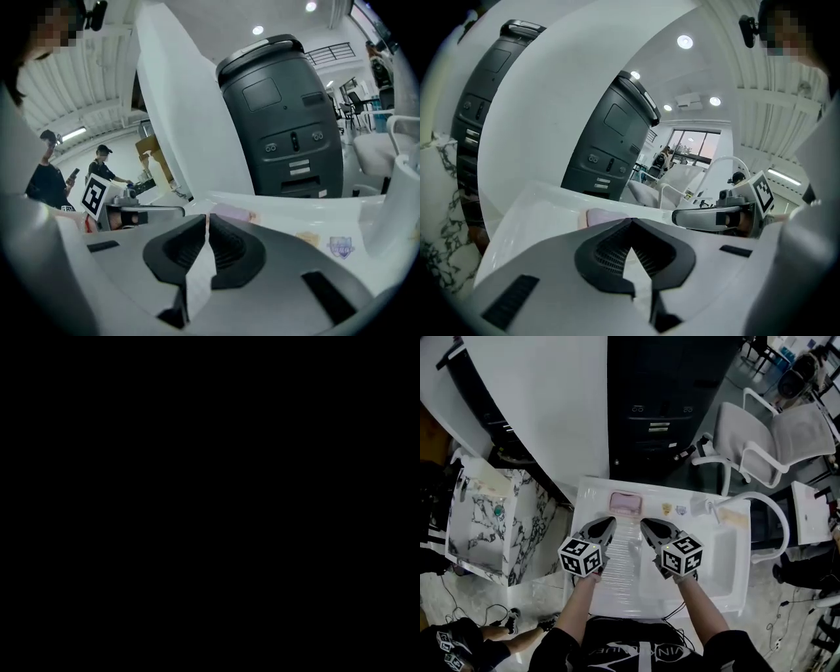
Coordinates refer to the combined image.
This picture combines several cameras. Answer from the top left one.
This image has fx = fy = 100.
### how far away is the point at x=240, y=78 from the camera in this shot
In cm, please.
38.4 cm

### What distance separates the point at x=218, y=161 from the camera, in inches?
14.0 in

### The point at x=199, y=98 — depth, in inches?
12.8 in

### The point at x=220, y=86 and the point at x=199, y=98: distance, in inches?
11.0 in

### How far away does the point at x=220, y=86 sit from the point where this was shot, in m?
0.475 m

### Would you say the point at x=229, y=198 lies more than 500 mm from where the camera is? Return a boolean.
false

